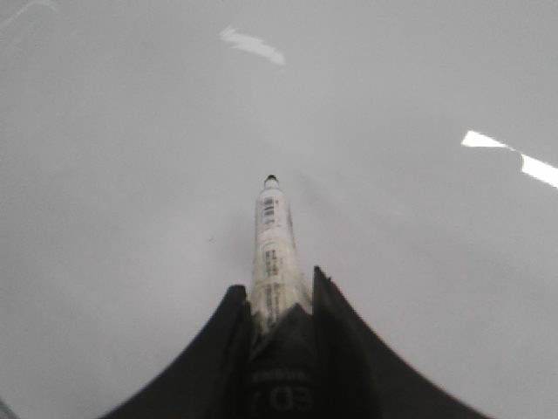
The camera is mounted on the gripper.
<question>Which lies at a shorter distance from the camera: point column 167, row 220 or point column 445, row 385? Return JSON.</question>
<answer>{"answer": "point column 445, row 385"}</answer>
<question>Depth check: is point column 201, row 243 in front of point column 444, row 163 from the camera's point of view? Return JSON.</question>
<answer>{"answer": false}</answer>
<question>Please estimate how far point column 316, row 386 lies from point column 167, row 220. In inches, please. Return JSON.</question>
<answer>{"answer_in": 9.7}</answer>
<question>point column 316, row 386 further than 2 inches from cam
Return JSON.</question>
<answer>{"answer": true}</answer>
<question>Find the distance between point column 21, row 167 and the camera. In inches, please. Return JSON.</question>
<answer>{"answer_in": 14.3}</answer>
